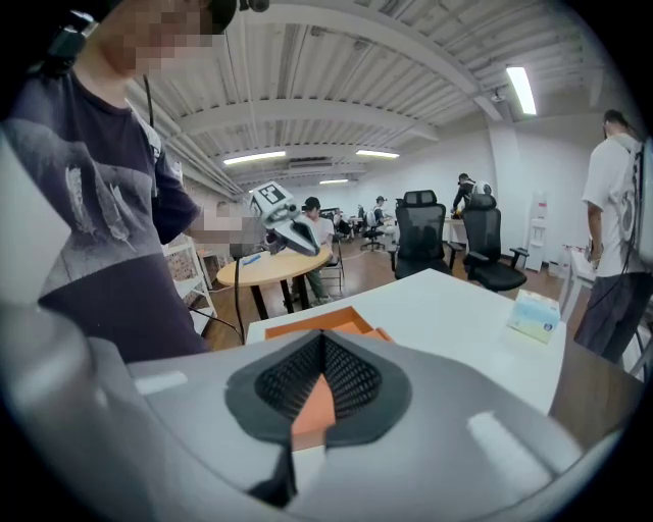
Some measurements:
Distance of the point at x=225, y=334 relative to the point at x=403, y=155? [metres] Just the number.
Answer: 5.29
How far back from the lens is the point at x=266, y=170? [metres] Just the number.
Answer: 4.01
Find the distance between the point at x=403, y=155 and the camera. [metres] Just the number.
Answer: 3.53
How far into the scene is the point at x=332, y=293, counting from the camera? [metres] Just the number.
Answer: 1.97
